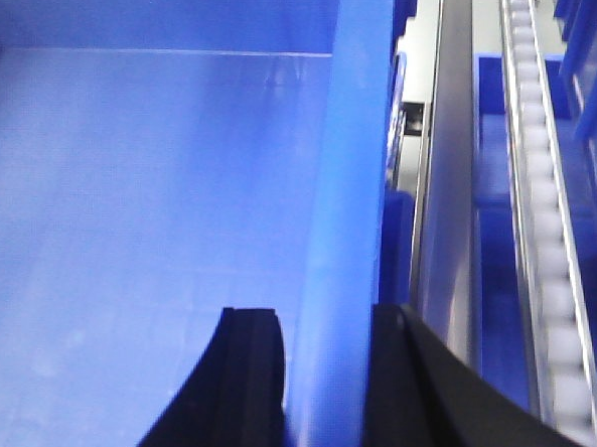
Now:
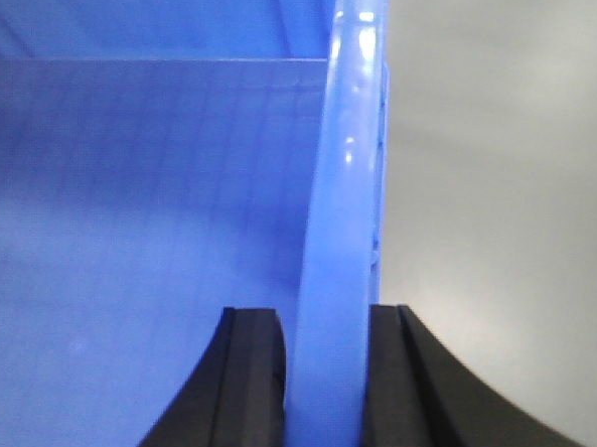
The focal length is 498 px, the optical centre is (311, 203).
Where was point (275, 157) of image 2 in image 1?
[278, 154]
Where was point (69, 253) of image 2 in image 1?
[73, 250]
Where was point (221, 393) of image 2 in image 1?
on the gripper
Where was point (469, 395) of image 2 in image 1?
on the gripper
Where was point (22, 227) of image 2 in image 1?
[27, 224]
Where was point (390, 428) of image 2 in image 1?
on the gripper
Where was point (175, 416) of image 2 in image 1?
on the gripper
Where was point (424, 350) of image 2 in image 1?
on the gripper
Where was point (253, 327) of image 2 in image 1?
on the gripper
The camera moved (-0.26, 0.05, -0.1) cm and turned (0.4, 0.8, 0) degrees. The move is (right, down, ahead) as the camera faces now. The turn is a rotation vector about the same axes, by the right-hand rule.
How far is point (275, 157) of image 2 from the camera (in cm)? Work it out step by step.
In image 1: (278, 154)
Lens distortion: small
With the camera's turn undone = (278, 154) rotated by (-0.4, -0.8, 0) degrees = (271, 157)
Disparity in x = 271 - 275 = -4 px, too small to triangulate
Depth by eye ~ 31.1 cm
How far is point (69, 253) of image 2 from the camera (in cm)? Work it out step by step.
In image 1: (73, 250)
Lens distortion: small
With the camera's turn undone = (73, 250) rotated by (-0.4, -0.8, 0) degrees = (64, 254)
Disparity in x = 64 - 69 = -5 px, too small to triangulate
Depth by eye ~ 29.8 cm
